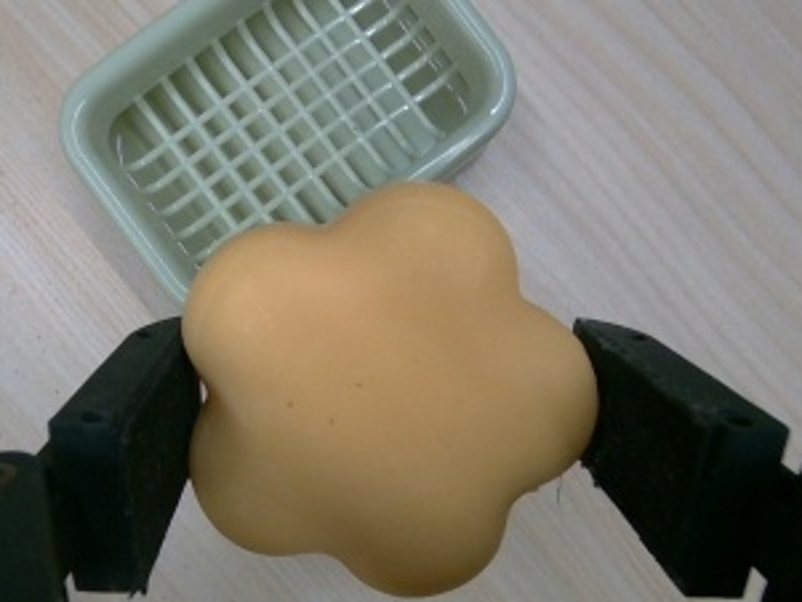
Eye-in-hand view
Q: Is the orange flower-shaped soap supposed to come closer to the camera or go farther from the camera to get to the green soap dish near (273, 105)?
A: Farther
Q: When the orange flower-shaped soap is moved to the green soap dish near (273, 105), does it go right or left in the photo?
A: Left
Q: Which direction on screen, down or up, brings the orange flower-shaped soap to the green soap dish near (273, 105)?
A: Up
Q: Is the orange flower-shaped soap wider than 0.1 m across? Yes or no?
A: No
